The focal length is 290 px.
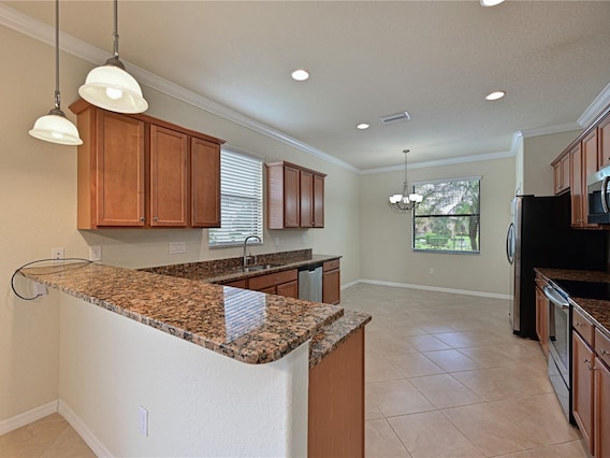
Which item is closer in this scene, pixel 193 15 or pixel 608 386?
pixel 608 386

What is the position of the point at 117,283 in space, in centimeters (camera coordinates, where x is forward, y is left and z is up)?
(144, 93, -27)

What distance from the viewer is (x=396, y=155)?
574cm

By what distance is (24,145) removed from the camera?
206 centimetres

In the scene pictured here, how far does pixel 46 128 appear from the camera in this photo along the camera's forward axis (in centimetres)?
162

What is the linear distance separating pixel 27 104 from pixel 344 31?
92.3 inches

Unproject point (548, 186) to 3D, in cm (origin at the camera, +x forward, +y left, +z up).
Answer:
(410, -351, 61)

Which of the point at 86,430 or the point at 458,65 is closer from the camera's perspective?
the point at 86,430

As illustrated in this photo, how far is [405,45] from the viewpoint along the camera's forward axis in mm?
2294

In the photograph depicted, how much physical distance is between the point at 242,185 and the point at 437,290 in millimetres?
4725

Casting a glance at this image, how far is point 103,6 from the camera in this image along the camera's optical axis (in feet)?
6.40

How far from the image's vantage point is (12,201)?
2023mm

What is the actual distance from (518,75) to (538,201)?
5.03ft

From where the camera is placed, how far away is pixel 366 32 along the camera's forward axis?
215cm

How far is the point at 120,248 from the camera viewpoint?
8.51 ft

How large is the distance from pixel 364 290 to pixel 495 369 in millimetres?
3521

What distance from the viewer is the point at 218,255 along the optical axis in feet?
11.6

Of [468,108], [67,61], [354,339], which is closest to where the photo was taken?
[354,339]

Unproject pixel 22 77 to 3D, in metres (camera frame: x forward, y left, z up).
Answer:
(2.07, 2.00, 1.07)

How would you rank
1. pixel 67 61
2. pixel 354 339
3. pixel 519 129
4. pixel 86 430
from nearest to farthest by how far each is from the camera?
pixel 354 339
pixel 86 430
pixel 67 61
pixel 519 129

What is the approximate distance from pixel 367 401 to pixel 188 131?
2869 millimetres

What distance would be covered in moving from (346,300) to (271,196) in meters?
2.60

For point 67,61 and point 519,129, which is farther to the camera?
point 519,129
